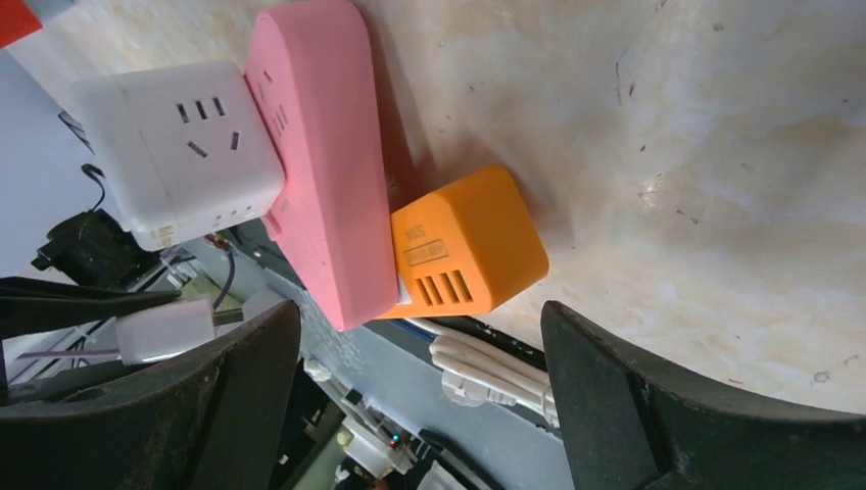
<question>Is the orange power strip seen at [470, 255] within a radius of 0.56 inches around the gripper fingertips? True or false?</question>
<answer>false</answer>
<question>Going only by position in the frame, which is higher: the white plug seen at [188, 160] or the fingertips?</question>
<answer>the white plug seen at [188, 160]</answer>
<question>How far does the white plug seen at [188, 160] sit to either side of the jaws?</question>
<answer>left 8.4 centimeters</answer>
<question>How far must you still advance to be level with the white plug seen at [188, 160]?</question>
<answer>about 4.6 centimeters</answer>
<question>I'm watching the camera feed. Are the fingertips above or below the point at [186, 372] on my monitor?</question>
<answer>above</answer>
